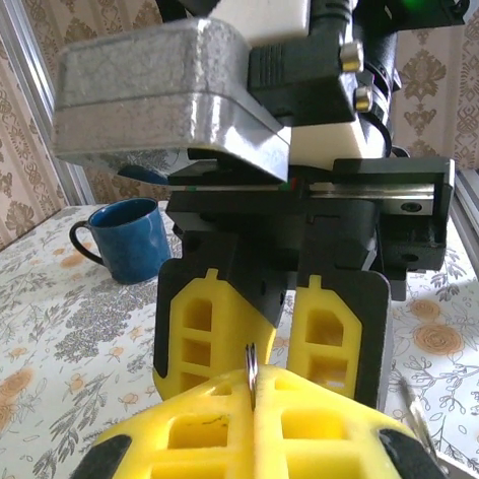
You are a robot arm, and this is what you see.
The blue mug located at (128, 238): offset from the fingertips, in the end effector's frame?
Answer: 14.3 centimetres left, then 12.7 centimetres down, then 35.1 centimetres forward
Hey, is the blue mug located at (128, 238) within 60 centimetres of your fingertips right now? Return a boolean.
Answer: true
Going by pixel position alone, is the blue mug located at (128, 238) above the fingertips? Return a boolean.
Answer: true
